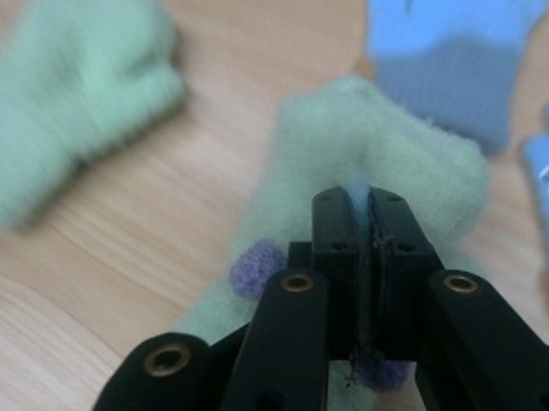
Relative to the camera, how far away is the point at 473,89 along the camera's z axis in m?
0.155

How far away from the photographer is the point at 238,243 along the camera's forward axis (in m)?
0.148

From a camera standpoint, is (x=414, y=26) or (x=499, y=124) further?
(x=414, y=26)

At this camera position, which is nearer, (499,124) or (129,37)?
(499,124)

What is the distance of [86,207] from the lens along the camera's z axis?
16.1 centimetres

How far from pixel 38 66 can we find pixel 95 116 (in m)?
0.038

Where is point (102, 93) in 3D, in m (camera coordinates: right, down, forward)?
(-0.067, -0.044, 0.163)

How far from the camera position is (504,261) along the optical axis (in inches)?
5.46

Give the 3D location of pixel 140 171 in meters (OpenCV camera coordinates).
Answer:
(-0.054, -0.014, 0.167)

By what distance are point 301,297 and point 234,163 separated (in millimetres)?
107

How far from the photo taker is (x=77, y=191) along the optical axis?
6.47 inches

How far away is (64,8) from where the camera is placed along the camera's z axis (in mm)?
177

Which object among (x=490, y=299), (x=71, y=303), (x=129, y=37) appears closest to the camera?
(x=490, y=299)

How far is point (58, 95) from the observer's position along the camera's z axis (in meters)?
0.163

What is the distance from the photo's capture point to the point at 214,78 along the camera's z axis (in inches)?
7.34

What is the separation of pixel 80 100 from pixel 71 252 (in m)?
0.059

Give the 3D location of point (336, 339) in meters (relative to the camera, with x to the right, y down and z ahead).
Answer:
(0.012, 0.025, 0.073)

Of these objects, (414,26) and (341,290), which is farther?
(414,26)

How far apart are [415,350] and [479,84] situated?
5.17 inches

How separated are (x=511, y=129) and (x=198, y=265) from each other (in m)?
0.144

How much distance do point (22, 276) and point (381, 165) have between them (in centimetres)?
13.3

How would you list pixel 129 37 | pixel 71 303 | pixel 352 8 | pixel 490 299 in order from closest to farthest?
pixel 490 299
pixel 71 303
pixel 129 37
pixel 352 8

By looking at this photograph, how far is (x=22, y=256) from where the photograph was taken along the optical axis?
15.3cm
